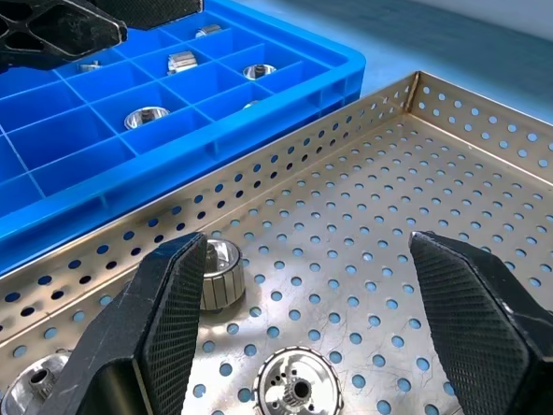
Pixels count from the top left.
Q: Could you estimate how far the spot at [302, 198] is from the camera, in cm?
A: I'd say 26.2 cm.
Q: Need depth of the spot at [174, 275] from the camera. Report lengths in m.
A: Close to 0.075 m.
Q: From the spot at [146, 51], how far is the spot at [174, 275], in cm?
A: Somewhere around 37.4 cm.
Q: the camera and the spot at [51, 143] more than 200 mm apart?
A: Yes.
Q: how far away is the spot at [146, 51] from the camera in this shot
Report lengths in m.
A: I'd estimate 0.382 m.
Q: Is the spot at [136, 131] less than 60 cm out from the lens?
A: Yes.
